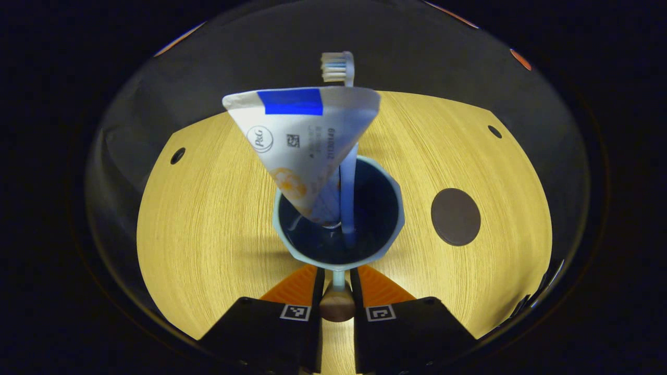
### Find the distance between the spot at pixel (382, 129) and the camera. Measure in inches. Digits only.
12.2

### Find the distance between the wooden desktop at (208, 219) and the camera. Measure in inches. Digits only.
9.3

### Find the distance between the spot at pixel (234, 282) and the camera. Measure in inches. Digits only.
7.5

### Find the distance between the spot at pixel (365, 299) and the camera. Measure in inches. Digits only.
2.9

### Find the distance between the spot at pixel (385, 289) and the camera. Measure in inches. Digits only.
3.3

